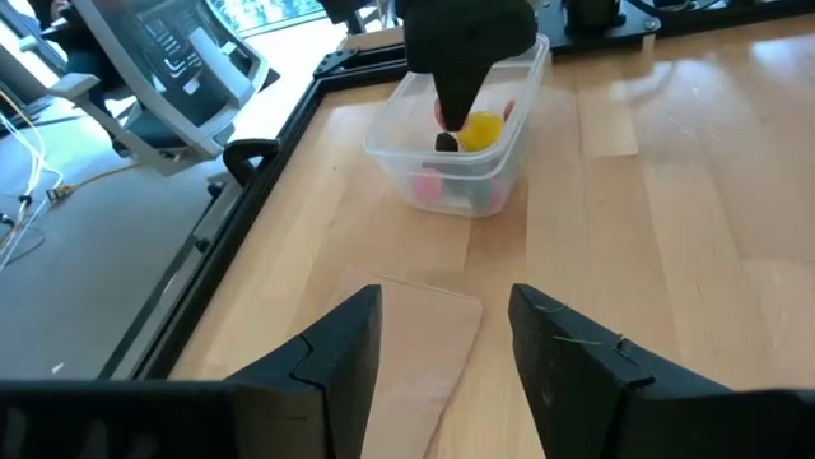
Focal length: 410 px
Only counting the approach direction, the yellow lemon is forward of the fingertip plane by twenty-seven centimetres.
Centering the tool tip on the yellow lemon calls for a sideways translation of five centimetres right.
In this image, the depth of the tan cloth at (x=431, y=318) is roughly thirty centimetres.
